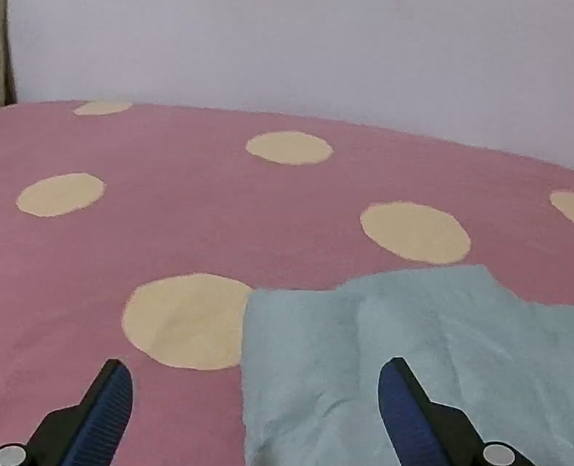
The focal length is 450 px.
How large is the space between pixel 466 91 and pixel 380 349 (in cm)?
51.4

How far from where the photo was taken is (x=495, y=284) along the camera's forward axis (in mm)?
323

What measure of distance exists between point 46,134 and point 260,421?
0.63m

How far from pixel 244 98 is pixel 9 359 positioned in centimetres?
57.6

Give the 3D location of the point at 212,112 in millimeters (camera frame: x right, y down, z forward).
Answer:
(-121, -199, 715)

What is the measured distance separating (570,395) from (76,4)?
937 millimetres

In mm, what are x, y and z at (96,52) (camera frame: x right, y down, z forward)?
(-360, -353, 761)

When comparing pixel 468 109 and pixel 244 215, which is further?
pixel 468 109

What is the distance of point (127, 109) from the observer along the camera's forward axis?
741mm

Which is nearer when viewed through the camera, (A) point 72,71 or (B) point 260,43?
(B) point 260,43

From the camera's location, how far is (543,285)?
0.36 meters

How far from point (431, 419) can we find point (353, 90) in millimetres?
646

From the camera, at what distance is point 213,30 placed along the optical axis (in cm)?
68.4

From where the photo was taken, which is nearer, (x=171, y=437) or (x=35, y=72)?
(x=171, y=437)

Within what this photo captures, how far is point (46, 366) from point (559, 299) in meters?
0.41

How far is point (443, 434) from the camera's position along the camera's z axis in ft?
0.27

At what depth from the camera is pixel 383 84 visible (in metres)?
0.65

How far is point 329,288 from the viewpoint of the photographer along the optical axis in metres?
0.35

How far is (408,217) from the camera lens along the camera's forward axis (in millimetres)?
447

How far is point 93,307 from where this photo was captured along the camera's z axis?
31.4 cm

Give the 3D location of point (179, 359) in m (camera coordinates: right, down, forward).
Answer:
(-0.069, 0.082, 0.277)

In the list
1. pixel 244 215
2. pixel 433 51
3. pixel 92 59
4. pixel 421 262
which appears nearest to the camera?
pixel 421 262

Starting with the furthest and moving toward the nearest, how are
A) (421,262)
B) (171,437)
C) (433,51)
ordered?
1. (433,51)
2. (421,262)
3. (171,437)
